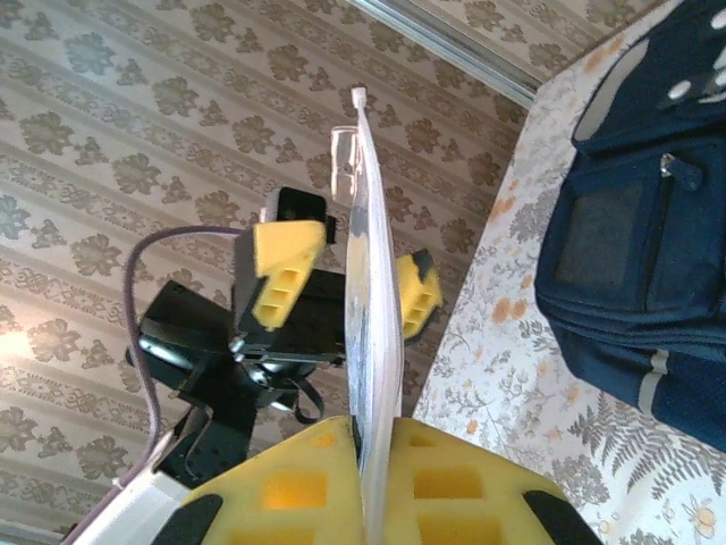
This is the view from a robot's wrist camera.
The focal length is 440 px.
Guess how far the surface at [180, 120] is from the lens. The depth is 28.2 in.
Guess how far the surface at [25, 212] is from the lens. The depth is 25.9 in.
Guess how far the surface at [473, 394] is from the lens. The depth is 23.5 in.
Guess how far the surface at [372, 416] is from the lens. The depth is 2.8 in.
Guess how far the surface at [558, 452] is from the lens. The depth is 16.7 in.
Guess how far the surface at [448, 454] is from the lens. The depth is 2.9 in.
